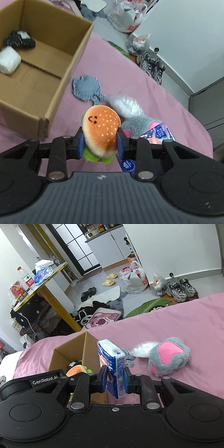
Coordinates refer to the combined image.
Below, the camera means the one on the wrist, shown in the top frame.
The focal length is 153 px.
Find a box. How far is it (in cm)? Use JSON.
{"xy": [53, 99], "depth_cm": 14.3}
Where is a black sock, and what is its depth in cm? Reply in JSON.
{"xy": [19, 39], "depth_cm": 23.3}
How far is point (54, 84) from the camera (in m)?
0.257
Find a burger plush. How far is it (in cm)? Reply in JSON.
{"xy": [100, 132], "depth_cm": 13.6}
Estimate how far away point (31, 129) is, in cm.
14.8
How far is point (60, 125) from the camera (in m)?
0.236
